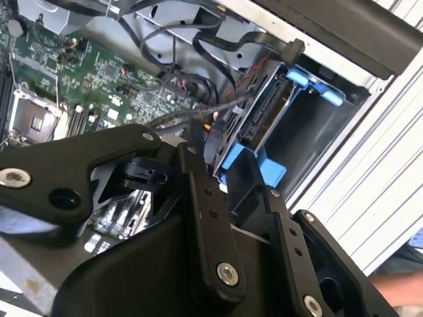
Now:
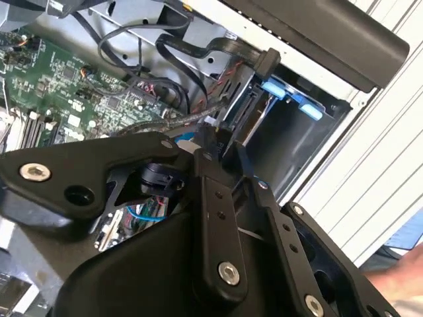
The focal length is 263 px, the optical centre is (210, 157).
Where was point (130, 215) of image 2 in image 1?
hidden
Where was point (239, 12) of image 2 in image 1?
[268, 10]
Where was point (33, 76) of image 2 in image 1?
[80, 74]
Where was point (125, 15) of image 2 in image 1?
[165, 17]
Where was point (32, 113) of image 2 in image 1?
[77, 107]
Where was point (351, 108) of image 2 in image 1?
[370, 94]
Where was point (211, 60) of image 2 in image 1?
[240, 55]
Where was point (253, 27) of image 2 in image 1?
[281, 22]
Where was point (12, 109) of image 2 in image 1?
[60, 104]
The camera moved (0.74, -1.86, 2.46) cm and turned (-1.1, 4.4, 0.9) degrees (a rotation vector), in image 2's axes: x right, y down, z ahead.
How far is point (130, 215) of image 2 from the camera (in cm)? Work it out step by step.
Match in image 1: hidden, so can't triangulate
Depth ≈ 30.6 cm
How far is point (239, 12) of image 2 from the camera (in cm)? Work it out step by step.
Match in image 1: (268, 10)
Lens distortion: small
Corrected for the turn = (268, 10) rotated by (1.1, -4.4, -0.9) degrees = (245, 5)
Parallax in y = 5 - 12 = -7 px, too small to triangulate
Depth ≈ 14.9 cm
